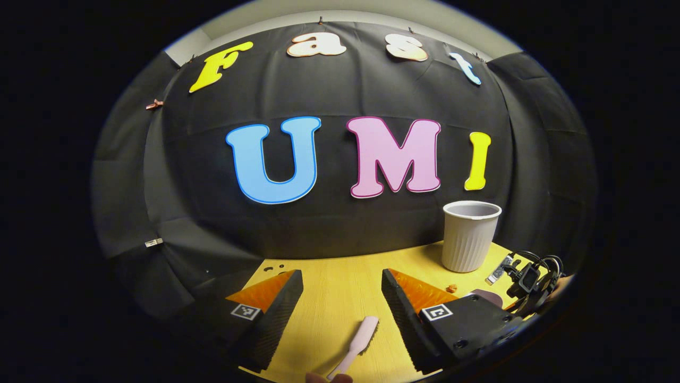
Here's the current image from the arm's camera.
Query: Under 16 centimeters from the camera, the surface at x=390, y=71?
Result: no
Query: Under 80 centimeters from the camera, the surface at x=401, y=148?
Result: yes
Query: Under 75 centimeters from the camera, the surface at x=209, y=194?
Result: yes
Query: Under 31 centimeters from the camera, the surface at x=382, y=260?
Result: no
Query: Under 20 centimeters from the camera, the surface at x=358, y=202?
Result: no
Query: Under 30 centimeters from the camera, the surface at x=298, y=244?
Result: no
